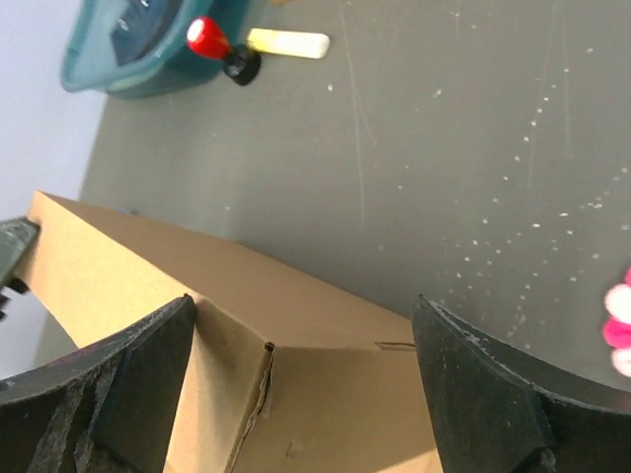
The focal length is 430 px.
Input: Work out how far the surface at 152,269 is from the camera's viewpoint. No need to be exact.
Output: 0.18 metres
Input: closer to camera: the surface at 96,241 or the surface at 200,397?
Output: the surface at 200,397
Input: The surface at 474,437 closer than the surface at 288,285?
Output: yes
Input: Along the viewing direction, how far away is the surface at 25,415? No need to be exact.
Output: 0.06 metres
